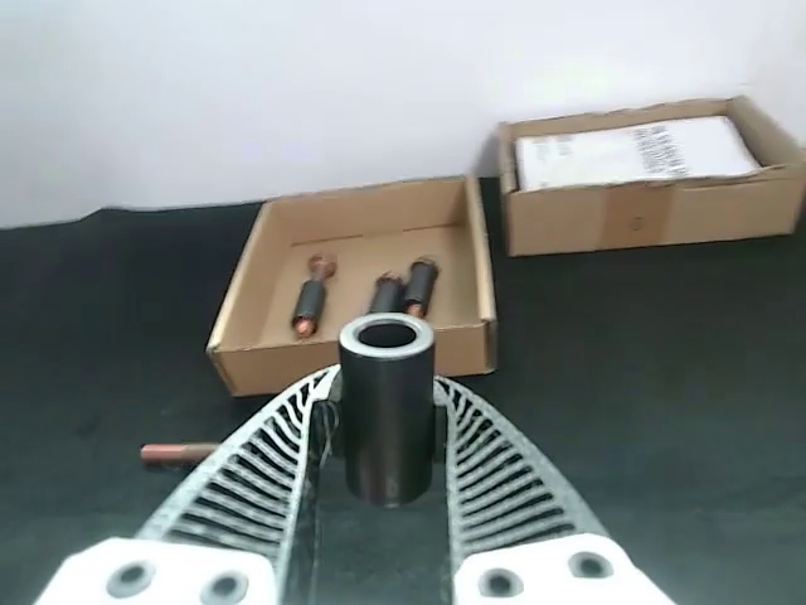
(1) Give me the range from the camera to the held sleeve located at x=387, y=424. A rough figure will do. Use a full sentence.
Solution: From the lens, the held sleeve located at x=387, y=424 is about 115 mm away.
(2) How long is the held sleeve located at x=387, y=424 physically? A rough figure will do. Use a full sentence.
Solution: Judging from the image, the held sleeve located at x=387, y=424 is about 41 mm long.
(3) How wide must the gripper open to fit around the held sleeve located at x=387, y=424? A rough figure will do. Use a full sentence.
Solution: The real-world width of the held sleeve located at x=387, y=424 is close to 19 mm.
